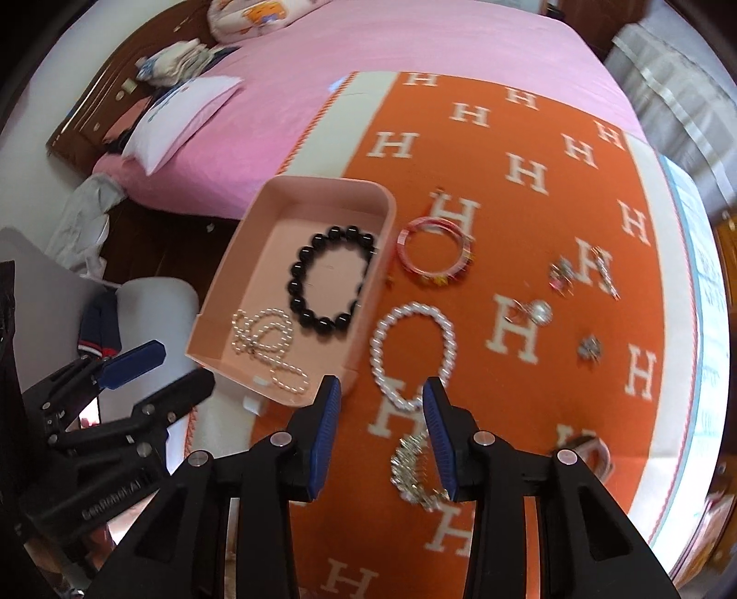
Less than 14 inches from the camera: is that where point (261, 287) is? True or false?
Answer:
true
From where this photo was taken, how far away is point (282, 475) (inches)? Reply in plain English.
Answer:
Estimated at 2.7 inches.
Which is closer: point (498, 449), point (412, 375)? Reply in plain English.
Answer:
Point (498, 449) is closest.
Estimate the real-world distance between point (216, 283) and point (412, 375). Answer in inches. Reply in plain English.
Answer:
Just about 6.9 inches.
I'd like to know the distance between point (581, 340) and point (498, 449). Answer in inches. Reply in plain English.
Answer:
7.4 inches or so.
